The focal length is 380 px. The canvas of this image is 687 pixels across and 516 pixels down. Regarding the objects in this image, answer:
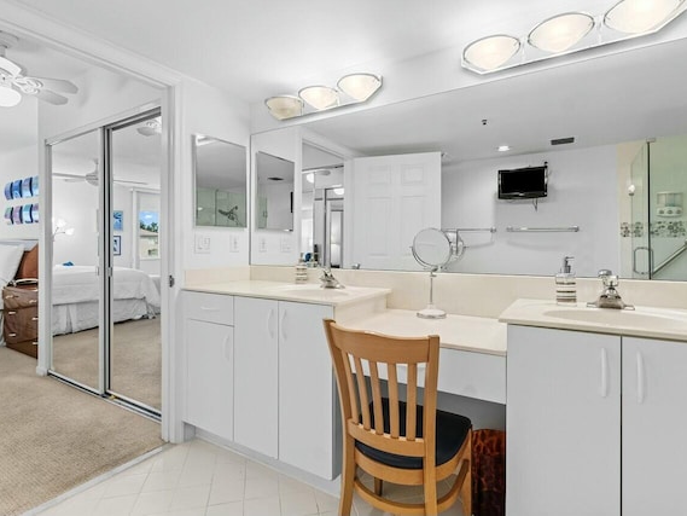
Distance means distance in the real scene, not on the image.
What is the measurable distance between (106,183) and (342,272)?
191 cm

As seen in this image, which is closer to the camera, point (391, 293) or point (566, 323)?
point (566, 323)

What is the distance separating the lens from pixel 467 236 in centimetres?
195

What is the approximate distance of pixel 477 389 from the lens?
4.41 feet

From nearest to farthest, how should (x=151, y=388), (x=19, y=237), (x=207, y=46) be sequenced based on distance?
(x=207, y=46), (x=151, y=388), (x=19, y=237)

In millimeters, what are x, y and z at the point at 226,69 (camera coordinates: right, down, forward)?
(-674, -1087, 2217)

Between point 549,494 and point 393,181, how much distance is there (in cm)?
157

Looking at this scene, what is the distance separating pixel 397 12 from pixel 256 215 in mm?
1550

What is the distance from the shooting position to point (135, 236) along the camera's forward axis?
4419 millimetres

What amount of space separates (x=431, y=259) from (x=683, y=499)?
4.17 ft

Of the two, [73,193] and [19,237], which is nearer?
[73,193]

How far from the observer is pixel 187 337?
225cm

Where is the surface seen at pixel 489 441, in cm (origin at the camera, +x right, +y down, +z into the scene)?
(61, 76, 159)

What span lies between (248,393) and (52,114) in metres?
2.98

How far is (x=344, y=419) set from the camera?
1425 mm

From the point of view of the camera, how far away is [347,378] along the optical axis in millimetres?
1377

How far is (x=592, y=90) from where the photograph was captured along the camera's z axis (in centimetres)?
164

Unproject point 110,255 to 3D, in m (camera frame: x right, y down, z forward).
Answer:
(-1.72, -0.02, 2.84)

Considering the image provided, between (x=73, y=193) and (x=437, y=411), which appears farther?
(x=73, y=193)

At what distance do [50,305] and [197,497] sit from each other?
2.47 metres

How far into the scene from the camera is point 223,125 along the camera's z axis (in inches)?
99.4

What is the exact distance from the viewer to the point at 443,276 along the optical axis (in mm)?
1997

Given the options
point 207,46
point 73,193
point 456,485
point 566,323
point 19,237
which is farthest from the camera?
point 19,237
